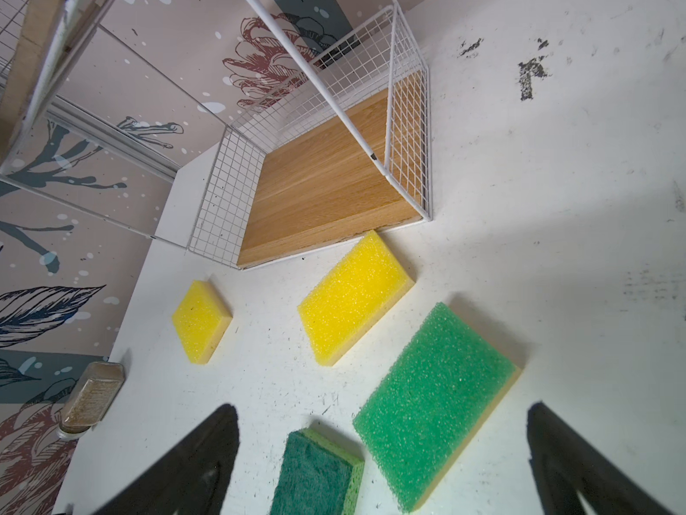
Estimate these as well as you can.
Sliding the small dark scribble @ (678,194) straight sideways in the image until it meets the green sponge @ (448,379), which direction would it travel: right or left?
left

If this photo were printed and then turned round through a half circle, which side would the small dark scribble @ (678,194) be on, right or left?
left

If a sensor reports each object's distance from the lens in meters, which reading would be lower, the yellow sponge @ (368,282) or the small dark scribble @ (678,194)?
the small dark scribble

